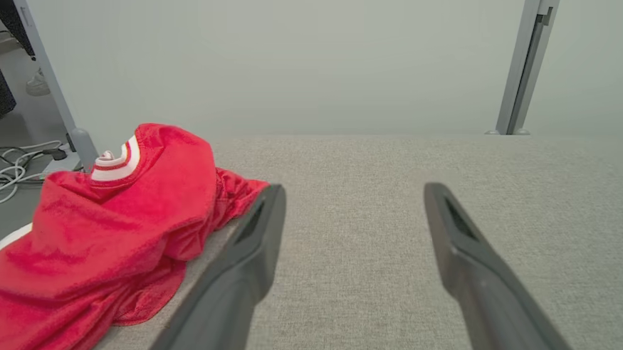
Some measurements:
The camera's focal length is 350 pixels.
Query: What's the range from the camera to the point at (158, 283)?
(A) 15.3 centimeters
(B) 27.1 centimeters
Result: (B)
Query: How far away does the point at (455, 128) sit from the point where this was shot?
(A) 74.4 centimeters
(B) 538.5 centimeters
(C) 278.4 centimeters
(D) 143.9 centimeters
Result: (A)
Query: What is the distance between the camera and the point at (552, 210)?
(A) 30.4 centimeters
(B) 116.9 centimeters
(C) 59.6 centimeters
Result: (A)
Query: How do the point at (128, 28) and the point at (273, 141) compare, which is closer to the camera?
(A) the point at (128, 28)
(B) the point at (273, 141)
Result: (B)
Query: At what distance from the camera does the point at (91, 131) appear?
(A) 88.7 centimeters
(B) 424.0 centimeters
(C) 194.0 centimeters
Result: (A)
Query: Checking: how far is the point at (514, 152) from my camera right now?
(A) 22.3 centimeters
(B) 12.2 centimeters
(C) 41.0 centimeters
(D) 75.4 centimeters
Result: (C)
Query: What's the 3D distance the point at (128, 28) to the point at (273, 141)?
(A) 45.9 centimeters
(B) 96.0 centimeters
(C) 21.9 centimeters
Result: (A)
